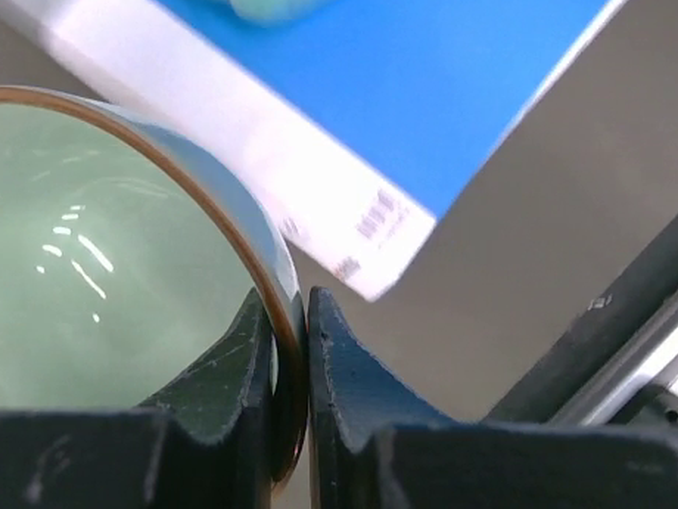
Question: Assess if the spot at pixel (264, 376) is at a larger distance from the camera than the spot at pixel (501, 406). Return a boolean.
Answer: False

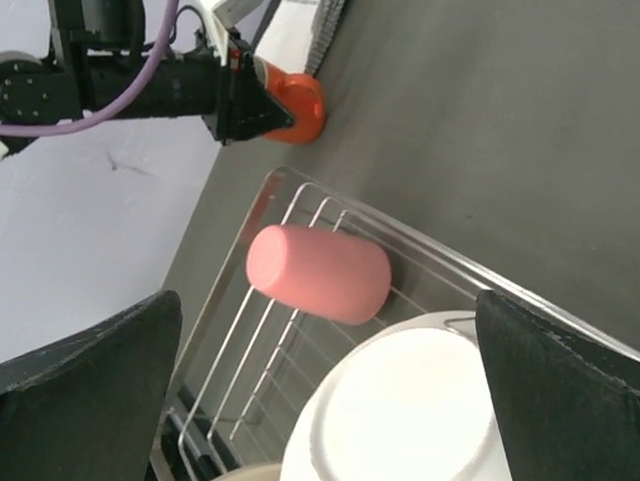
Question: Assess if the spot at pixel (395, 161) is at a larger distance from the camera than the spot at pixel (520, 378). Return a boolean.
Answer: True

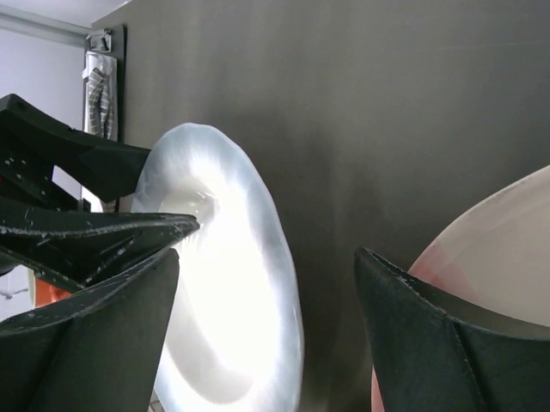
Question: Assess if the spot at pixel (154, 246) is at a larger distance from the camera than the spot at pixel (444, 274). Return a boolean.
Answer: True

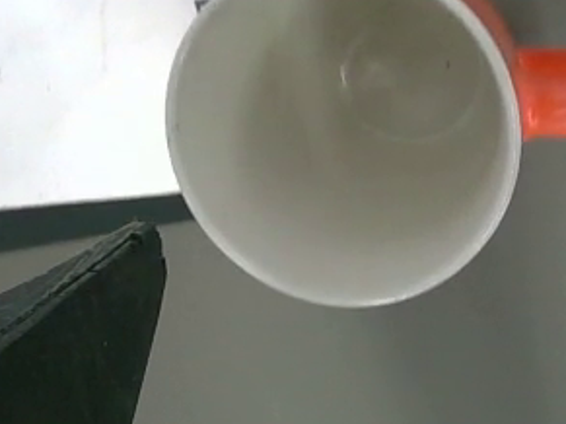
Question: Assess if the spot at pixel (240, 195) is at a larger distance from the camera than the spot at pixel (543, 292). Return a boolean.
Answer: False

